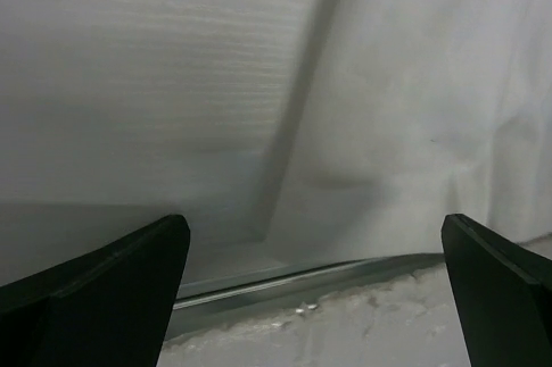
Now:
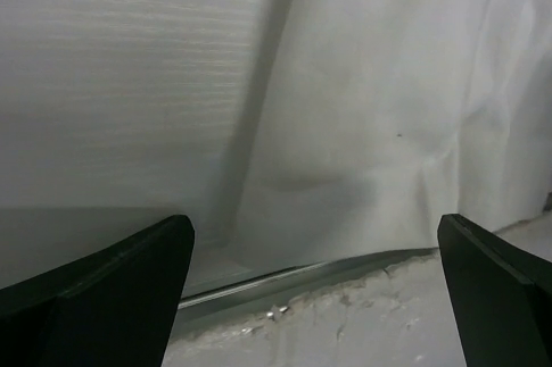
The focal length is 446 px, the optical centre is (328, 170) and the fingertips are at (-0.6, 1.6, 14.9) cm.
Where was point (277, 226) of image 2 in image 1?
[311, 224]
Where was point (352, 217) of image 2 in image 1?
[383, 219]
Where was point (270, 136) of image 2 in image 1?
[310, 137]
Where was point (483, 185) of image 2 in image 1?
[515, 195]
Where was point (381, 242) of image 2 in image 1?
[410, 245]
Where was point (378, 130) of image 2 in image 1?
[413, 135]
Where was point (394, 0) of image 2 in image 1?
[434, 9]
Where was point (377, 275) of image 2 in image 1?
[405, 279]
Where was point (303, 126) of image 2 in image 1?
[341, 129]
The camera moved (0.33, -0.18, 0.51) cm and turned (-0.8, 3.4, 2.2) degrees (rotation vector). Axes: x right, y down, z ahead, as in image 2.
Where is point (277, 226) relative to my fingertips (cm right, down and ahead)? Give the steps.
Match in image 1: (311, 224)
Lens distortion: small
With the camera's turn undone = (311, 224) rotated by (0.8, -3.4, -2.2) degrees = (286, 219)
Disparity in x = 286 - 277 = 9 px, too small to triangulate
Depth by eye: about 16.8 cm
Right of the camera = (x - centre x) * depth / focal length = (277 - 328) * 16.8 / 446 = -1.9 cm
Down from the camera = (y - centre y) * depth / focal length = (226 - 170) * 16.8 / 446 = 2.1 cm
Offset = (right, down, depth) - fingertips = (-1.9, 2.1, 16.8) - (-0.6, 1.6, 14.9) = (-1.3, 0.5, 1.9) cm
Would the fingertips close on that exact spot? maybe
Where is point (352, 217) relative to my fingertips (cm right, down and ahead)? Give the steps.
Match in image 1: (383, 219)
Lens distortion: small
With the camera's turn undone = (383, 219) rotated by (0.8, -3.4, -2.2) degrees = (358, 211)
Disparity in x = 358 - 352 = 6 px, too small to triangulate
Depth by eye: about 19.0 cm
Right of the camera = (x - centre x) * depth / focal length = (352 - 328) * 19.0 / 446 = 1.0 cm
Down from the camera = (y - centre y) * depth / focal length = (217 - 170) * 19.0 / 446 = 2.0 cm
Offset = (right, down, depth) - fingertips = (1.0, 2.0, 19.0) - (-0.6, 1.6, 14.9) = (1.6, 0.4, 4.1) cm
Would the fingertips close on that exact spot? no
